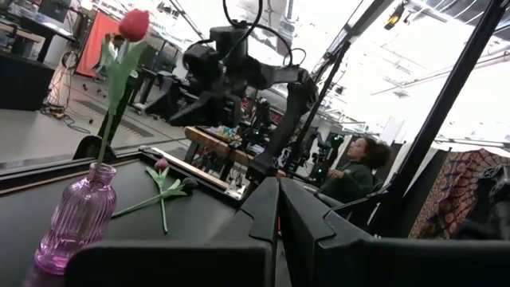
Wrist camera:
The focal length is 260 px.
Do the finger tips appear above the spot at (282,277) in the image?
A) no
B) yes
B) yes
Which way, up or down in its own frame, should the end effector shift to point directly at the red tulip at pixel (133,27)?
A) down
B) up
B) up
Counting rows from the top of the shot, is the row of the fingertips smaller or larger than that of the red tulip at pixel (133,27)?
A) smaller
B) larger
B) larger
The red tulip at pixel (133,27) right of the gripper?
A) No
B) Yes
A) No
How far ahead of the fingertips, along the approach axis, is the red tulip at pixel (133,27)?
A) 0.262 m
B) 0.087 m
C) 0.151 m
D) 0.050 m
A) 0.262 m
